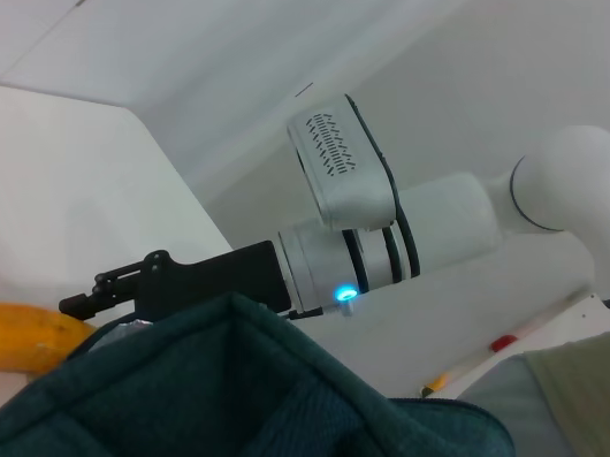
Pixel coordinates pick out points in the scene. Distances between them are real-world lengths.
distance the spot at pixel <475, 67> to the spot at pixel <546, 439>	0.88 m
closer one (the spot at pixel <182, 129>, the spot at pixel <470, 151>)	The spot at pixel <182, 129>
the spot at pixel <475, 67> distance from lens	1.51 m
